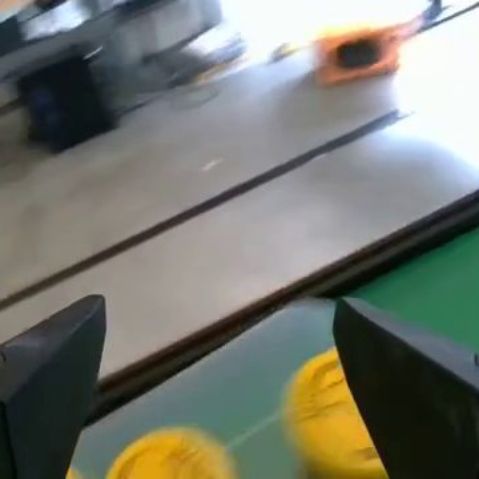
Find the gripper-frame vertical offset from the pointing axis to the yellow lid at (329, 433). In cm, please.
It's 5.6 centimeters down.
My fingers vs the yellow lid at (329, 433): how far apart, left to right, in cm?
Just about 4.1 centimeters right.
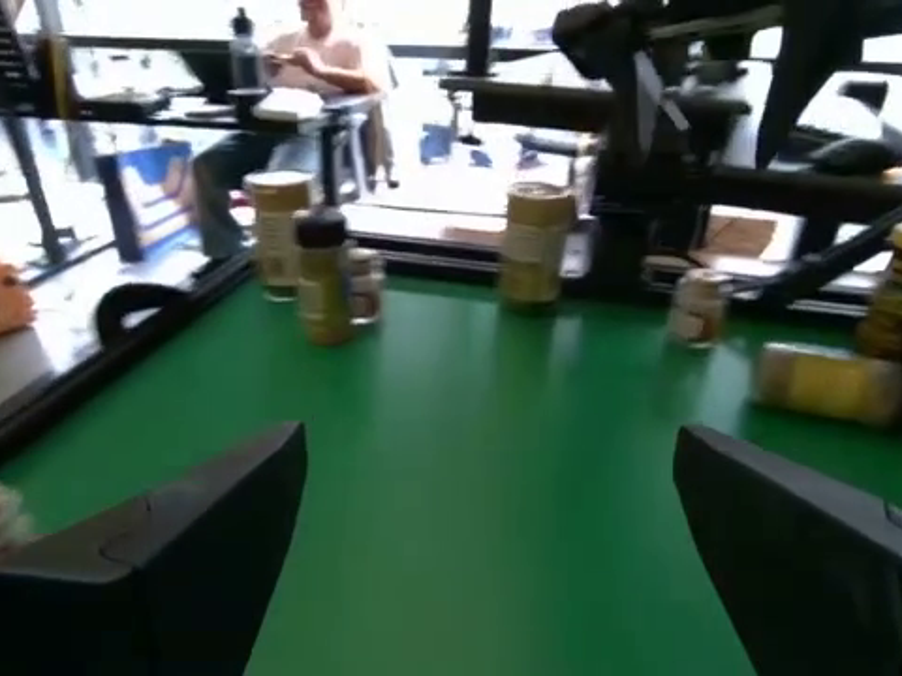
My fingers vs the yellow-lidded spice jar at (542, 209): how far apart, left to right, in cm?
Just about 7.4 centimeters right.
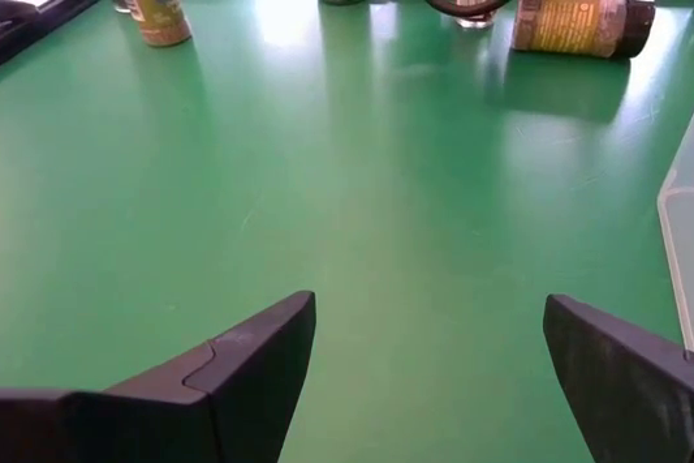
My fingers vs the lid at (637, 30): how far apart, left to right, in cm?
Just about 18.1 centimeters right.
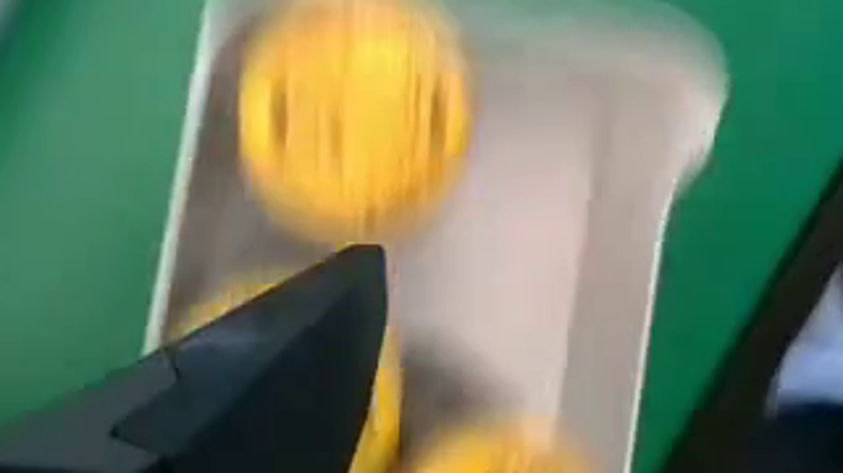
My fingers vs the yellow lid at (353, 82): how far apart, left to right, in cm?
Just about 4.7 centimeters left.
